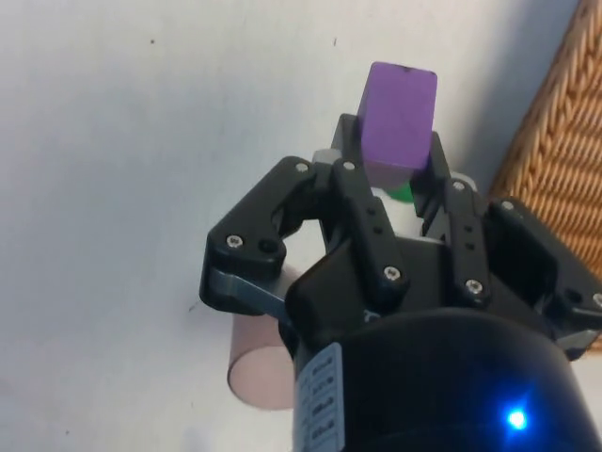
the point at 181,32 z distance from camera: 36.0 cm
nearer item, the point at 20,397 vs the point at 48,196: the point at 48,196
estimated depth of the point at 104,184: 41.8 cm
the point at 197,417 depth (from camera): 57.1 cm
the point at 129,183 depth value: 41.9 cm
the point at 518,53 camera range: 37.6 cm
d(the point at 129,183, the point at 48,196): 6.1 cm
